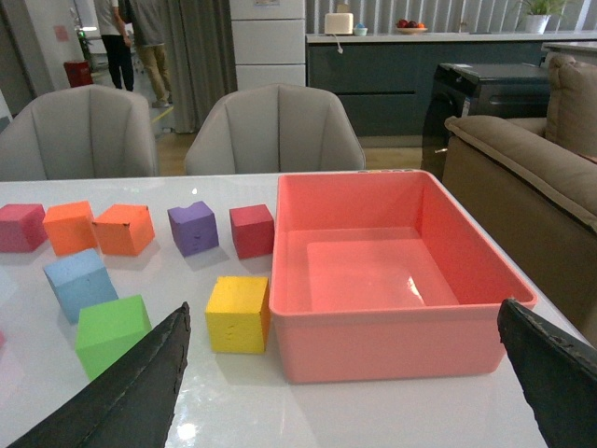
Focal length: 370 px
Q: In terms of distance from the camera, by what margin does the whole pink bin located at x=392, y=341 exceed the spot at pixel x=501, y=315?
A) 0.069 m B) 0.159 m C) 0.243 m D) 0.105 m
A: C) 0.243 m
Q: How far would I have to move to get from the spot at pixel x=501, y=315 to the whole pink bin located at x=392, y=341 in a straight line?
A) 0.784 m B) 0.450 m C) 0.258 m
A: C) 0.258 m
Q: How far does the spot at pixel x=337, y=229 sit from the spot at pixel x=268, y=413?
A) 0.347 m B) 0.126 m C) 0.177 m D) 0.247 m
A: A) 0.347 m
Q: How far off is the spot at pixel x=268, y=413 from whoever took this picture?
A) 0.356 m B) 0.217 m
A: A) 0.356 m
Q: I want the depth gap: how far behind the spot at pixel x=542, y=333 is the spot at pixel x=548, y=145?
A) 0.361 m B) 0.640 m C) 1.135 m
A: C) 1.135 m
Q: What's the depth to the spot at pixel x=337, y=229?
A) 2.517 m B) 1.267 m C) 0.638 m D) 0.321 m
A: C) 0.638 m
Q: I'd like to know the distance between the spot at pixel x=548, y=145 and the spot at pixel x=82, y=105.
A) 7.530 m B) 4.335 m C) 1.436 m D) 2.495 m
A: C) 1.436 m
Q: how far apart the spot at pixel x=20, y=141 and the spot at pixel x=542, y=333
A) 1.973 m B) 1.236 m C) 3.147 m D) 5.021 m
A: B) 1.236 m
